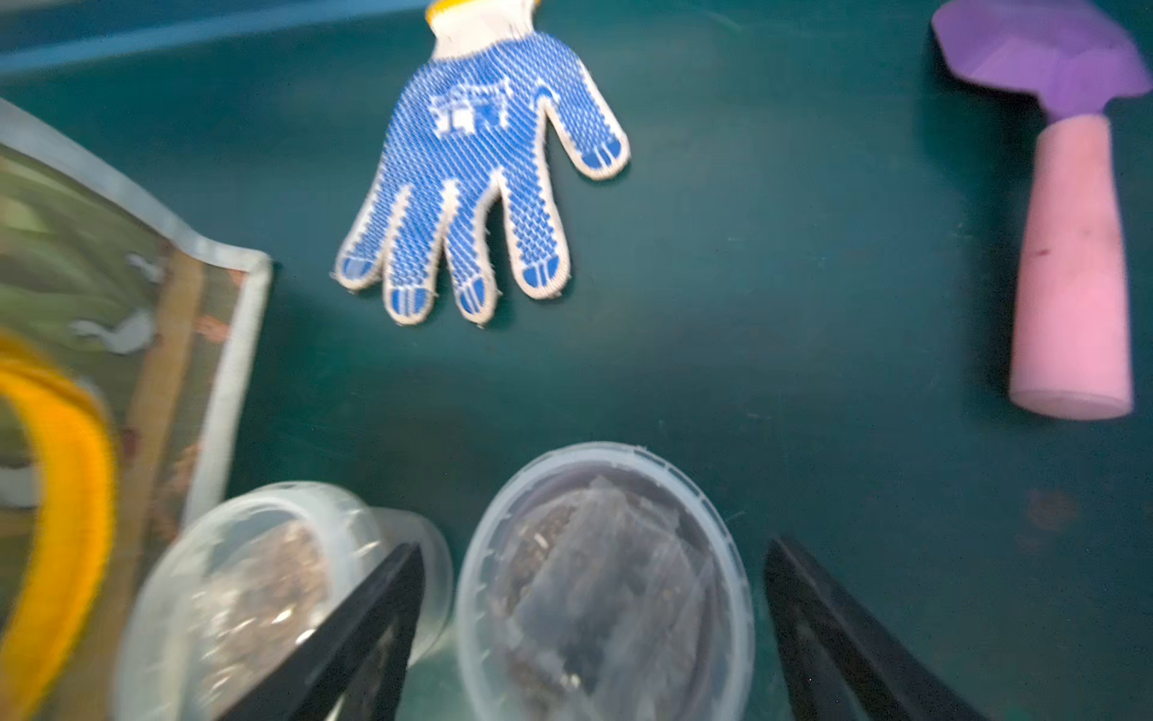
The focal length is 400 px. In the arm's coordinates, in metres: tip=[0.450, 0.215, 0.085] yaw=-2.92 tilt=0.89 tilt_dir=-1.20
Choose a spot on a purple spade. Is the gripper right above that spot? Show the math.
Purple spade: pixel (1051, 48)
Where the gripper would land: (620, 564)
Error right in the image ~ 0.196 m
Error up in the image ~ 0.191 m
Image right, in the arm's axes = (cos(yaw), sin(yaw)) = (cos(-2.92), sin(-2.92)) = (-0.976, -0.220)
Image up, in the arm's axes = (-sin(yaw), cos(yaw)) = (0.220, -0.976)
Move = error right * image right + error up * image up = 0.196 * (-0.976, -0.220) + 0.191 * (0.220, -0.976) = (-0.149, -0.230) m
Goal = tip + move = (0.450, 0.215) + (-0.149, -0.230) = (0.301, -0.015) m
Distance to move = sqrt((-0.149)**2 + (-0.230)**2) = 0.274 m
Lined up (within 0.02 m)? 0.274 >= 0.02, so no
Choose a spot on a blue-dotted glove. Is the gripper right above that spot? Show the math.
Blue-dotted glove: pixel (498, 79)
Where the gripper would land: (620, 564)
Error right in the image ~ -0.063 m
Error up in the image ~ 0.246 m
Image right, in the arm's axes = (cos(yaw), sin(yaw)) = (cos(-2.92), sin(-2.92)) = (-0.976, -0.220)
Image up, in the arm's axes = (-sin(yaw), cos(yaw)) = (0.220, -0.976)
Move = error right * image right + error up * image up = -0.063 * (-0.976, -0.220) + 0.246 * (0.220, -0.976) = (0.116, -0.226) m
Goal = tip + move = (0.450, 0.215) + (0.116, -0.226) = (0.566, -0.011) m
Distance to move = sqrt(0.116**2 + (-0.226)**2) = 0.254 m
Lined up (within 0.02 m)? 0.254 >= 0.02, so no
